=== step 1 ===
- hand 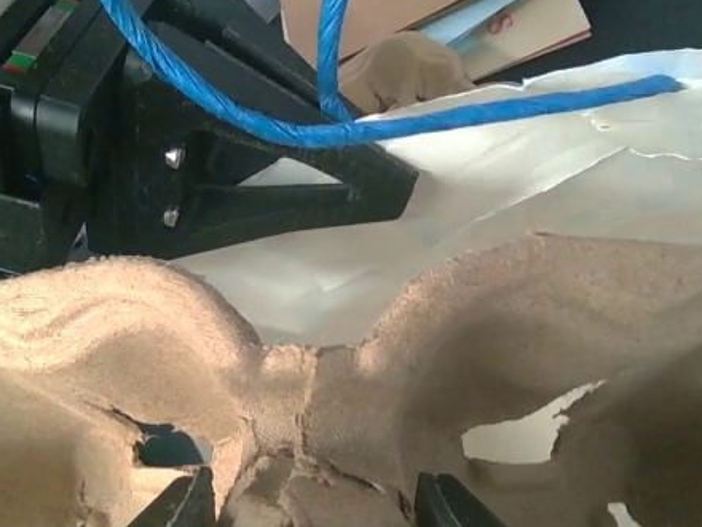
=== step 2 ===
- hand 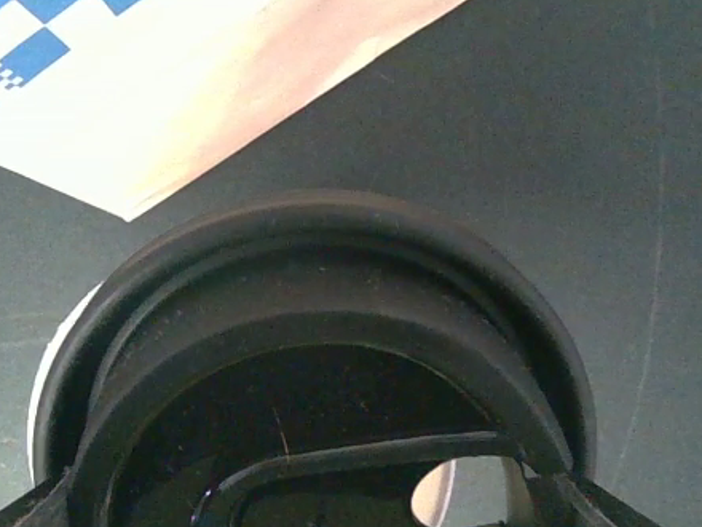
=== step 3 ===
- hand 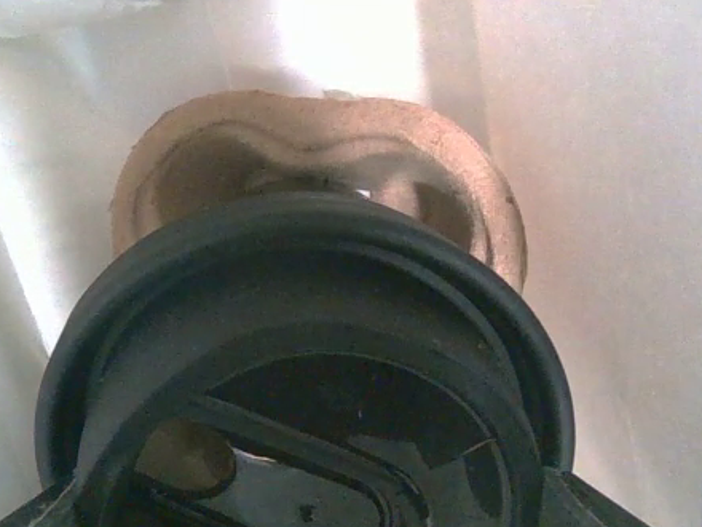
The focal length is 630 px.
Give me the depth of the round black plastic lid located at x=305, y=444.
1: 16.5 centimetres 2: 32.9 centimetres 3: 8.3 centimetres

3: 8.3 centimetres

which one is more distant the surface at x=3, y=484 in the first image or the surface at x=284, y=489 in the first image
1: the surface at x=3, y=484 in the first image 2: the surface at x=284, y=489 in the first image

1: the surface at x=3, y=484 in the first image

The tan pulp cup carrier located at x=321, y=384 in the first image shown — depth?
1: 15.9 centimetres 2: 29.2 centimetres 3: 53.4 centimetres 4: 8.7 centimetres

4: 8.7 centimetres

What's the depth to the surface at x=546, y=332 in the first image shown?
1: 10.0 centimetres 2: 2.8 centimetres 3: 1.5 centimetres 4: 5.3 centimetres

1: 10.0 centimetres

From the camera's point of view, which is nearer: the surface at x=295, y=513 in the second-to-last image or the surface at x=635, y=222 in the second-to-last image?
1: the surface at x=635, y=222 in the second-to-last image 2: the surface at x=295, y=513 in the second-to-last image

2: the surface at x=295, y=513 in the second-to-last image

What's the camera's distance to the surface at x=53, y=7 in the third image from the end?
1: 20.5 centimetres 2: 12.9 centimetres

2: 12.9 centimetres

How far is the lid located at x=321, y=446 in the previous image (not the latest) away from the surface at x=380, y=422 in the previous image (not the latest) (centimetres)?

0.9 centimetres

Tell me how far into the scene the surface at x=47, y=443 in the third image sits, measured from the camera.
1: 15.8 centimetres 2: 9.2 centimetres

2: 9.2 centimetres

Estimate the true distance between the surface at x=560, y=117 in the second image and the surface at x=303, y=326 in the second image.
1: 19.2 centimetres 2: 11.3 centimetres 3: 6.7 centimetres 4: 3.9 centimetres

1: 19.2 centimetres

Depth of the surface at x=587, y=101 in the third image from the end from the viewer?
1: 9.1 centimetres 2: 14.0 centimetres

2: 14.0 centimetres

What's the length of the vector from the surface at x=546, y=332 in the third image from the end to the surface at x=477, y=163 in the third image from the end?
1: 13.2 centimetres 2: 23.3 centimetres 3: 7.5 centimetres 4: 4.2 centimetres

3: 7.5 centimetres

